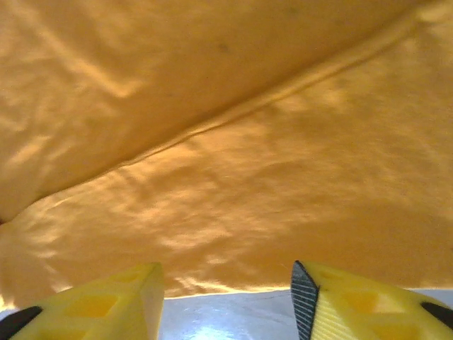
Are my fingertips within 5 cm of the orange cloth at (212,106)? Return JSON. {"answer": false}
